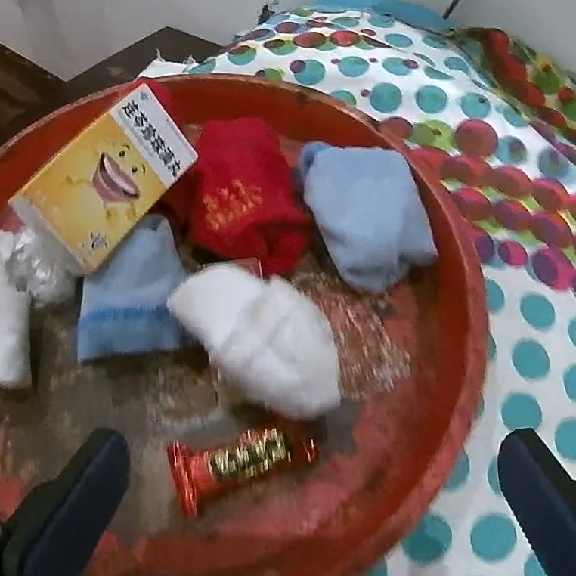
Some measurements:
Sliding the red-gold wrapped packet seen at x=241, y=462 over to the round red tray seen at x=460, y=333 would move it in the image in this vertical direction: up.
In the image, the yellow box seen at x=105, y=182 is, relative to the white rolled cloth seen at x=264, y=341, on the left.
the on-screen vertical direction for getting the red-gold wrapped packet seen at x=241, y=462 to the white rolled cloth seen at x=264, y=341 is up
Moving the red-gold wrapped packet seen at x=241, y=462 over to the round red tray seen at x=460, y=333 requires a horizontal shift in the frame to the right.
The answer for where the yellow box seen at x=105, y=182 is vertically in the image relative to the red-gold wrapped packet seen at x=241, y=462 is up.
